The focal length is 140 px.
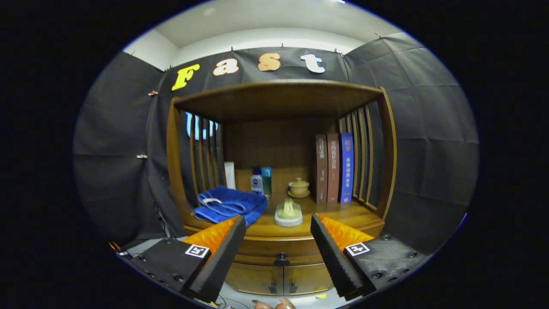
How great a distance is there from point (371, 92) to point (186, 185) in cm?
129.2

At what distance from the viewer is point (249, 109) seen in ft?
1.355

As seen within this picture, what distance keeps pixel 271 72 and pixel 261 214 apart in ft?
3.693

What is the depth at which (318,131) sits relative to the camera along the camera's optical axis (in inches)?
23.62

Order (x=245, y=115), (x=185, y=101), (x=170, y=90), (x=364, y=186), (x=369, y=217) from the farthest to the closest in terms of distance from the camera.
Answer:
(x=170, y=90) → (x=245, y=115) → (x=364, y=186) → (x=369, y=217) → (x=185, y=101)

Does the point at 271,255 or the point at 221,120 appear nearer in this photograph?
the point at 271,255

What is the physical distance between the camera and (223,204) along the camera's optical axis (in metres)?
0.358

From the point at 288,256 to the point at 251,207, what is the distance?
18.3 cm

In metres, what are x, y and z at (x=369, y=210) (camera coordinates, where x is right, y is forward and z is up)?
(0.278, 0.331, -0.173)

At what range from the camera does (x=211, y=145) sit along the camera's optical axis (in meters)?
0.505

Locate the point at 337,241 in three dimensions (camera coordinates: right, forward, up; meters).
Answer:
(0.043, 0.079, -0.068)

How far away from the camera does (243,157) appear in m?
0.626

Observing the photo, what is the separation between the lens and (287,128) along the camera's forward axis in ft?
1.990

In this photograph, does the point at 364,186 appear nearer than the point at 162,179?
Yes

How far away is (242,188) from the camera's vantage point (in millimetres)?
637

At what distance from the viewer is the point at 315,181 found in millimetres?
487

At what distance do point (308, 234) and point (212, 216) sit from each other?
0.824ft

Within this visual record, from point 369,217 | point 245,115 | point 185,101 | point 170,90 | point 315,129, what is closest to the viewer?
point 185,101

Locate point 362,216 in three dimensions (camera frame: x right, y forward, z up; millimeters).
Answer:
(239, 315, -180)

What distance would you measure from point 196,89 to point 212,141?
841mm

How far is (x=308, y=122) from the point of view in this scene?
0.600 meters

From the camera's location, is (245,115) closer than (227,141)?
Yes

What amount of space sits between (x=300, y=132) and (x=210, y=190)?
447 millimetres
